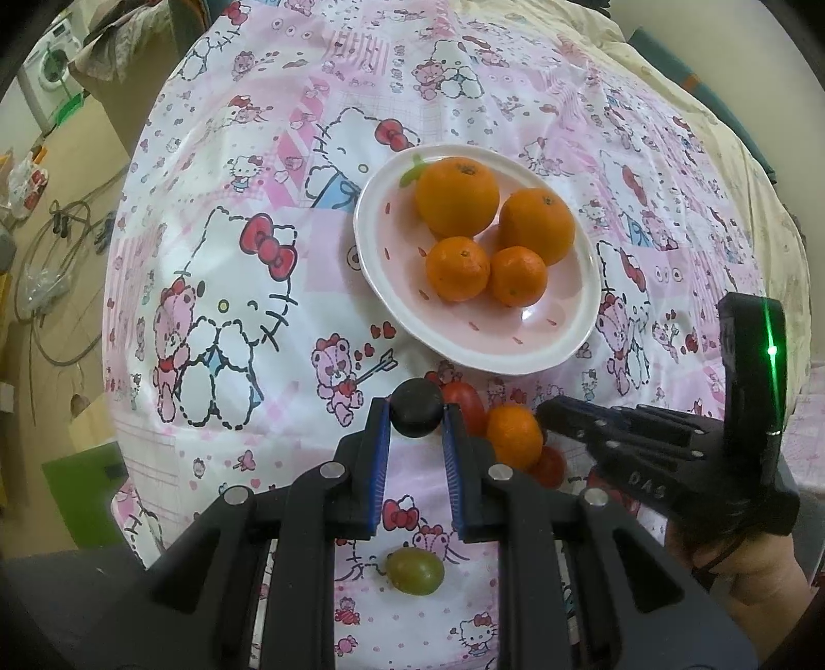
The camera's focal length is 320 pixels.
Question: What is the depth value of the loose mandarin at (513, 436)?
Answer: approximately 168 mm

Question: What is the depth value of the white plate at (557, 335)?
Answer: approximately 214 mm

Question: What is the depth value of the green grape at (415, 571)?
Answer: approximately 133 mm

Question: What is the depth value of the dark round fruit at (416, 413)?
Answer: approximately 114 mm

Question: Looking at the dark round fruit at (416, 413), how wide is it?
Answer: approximately 20 mm

